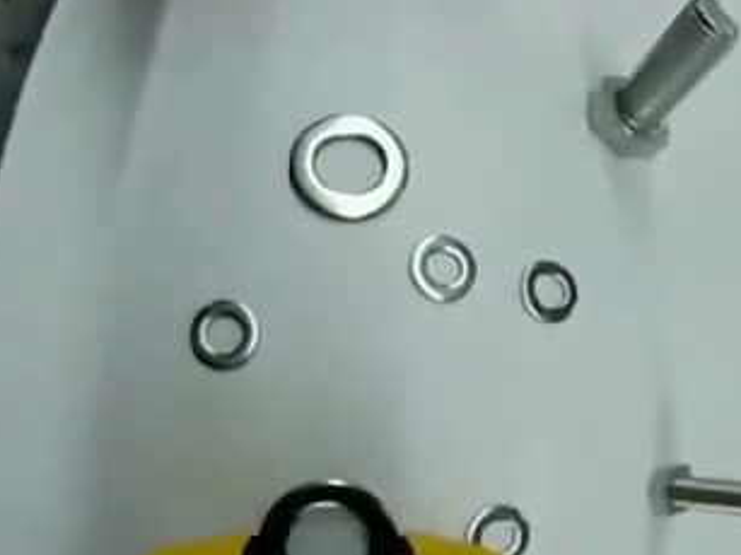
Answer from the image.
To place the large bolt near x=631, y=109 at the small washer near x=228, y=310, which direction across the image would it travel, left or right?
1) left
2) right
1) left
Quick one: the small washer near x=228, y=310 narrower than 3 cm?
1) No
2) Yes
2) Yes
Which way does the small washer near x=228, y=310 have to go in the picture to reach the large bolt near x=631, y=109? Up or down?
1) up
2) down
1) up
